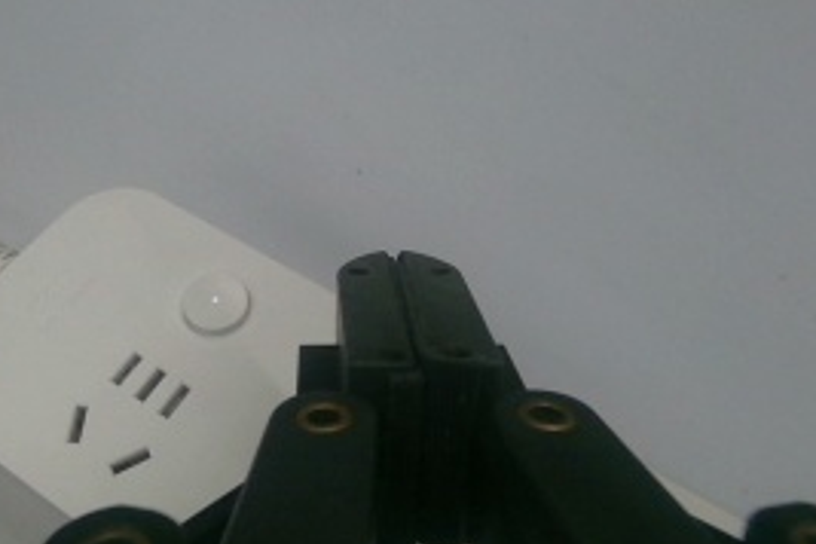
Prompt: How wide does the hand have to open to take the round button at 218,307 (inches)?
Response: roughly 0.5 inches

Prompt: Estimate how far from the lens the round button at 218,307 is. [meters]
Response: roughly 0.144 meters

